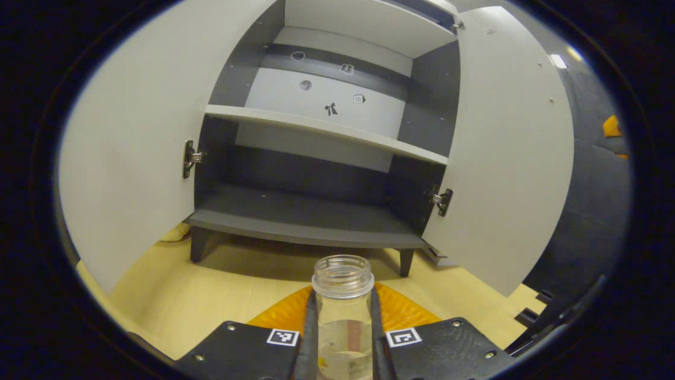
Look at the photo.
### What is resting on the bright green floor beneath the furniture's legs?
The floor is pale yellow, not green.

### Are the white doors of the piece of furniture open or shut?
The white doors are open.

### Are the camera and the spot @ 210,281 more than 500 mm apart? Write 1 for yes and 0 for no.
0

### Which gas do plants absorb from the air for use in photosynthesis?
Carbon dioxide

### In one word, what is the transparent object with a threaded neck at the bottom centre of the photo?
Bottle

